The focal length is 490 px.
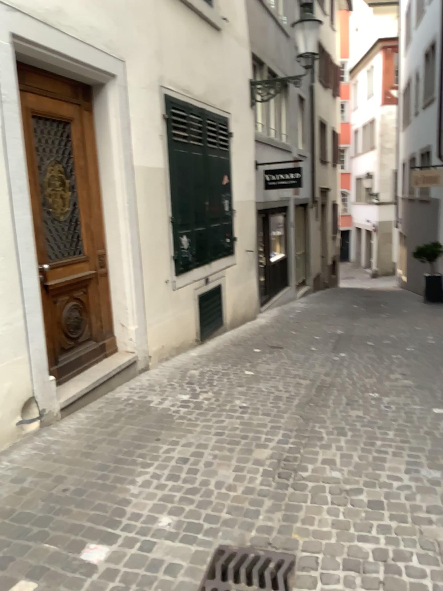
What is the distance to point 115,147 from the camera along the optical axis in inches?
182

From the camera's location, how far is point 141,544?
233 cm

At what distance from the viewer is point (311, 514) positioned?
250 centimetres

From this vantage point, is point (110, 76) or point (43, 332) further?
point (110, 76)

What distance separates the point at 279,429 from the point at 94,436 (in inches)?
52.2

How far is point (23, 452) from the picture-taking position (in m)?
3.22

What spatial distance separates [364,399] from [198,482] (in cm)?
184

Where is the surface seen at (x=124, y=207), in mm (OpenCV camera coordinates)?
(-946, -831, 4711)

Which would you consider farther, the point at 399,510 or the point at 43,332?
the point at 43,332

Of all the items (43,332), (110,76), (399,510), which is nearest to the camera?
(399,510)

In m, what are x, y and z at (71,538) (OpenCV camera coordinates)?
(-0.74, 1.19, 2.38)

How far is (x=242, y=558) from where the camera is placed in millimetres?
2244

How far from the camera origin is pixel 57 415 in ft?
12.3

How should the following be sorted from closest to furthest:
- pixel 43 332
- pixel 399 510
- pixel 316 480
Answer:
pixel 399 510 < pixel 316 480 < pixel 43 332

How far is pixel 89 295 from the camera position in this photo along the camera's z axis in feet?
15.0

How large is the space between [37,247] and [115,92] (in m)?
1.77

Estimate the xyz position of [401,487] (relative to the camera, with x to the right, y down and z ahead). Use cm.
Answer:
(98, 106, 268)

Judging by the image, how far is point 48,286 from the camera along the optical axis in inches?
157

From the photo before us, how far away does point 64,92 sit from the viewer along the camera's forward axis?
4148 millimetres

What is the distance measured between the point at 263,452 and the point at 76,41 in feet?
11.2

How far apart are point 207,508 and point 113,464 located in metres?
0.77

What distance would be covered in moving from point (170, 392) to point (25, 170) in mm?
2209

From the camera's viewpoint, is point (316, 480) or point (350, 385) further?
point (350, 385)
